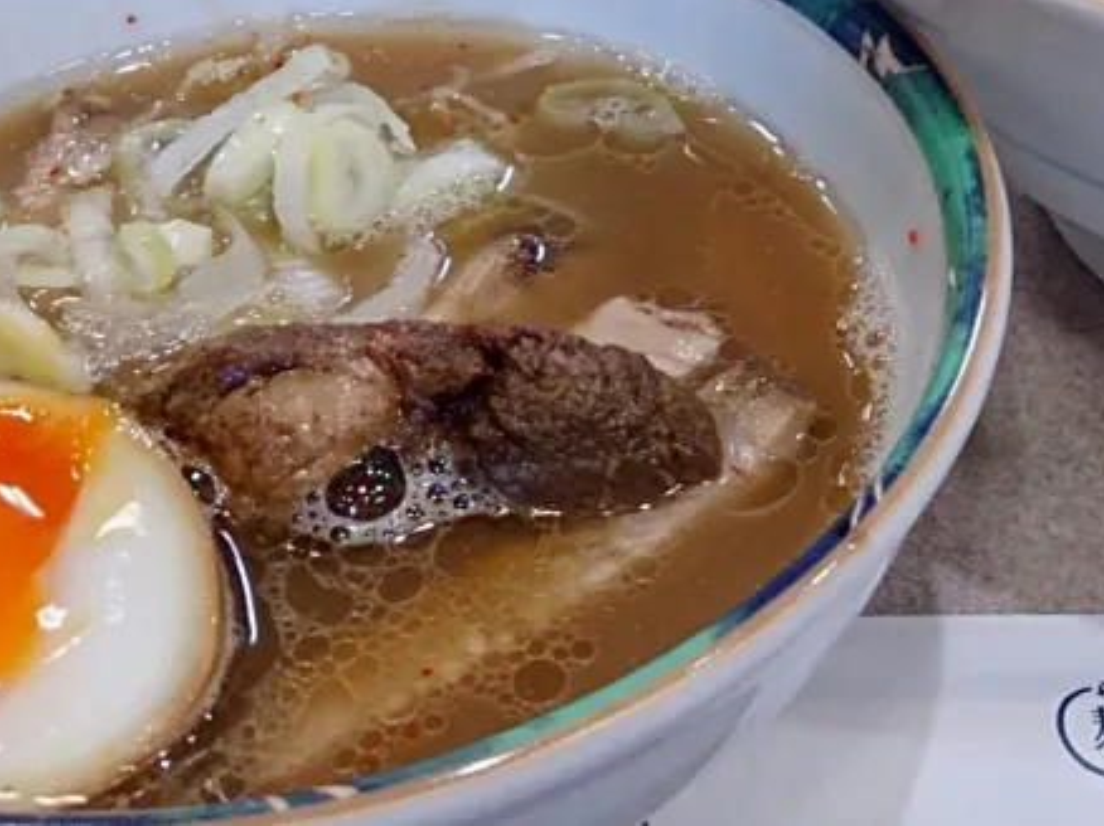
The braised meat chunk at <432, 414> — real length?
about 5.5 cm
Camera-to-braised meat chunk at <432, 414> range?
about 22.9 cm
